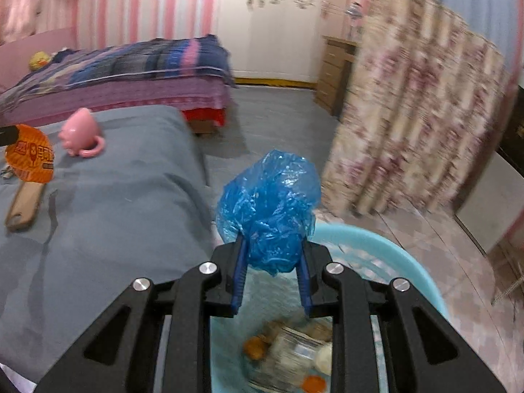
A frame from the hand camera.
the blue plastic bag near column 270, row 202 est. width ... 5.6 cm
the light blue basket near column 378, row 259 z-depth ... 23.7 cm
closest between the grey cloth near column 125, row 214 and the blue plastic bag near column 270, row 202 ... the blue plastic bag
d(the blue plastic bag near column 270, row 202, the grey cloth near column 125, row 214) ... 21.5 cm
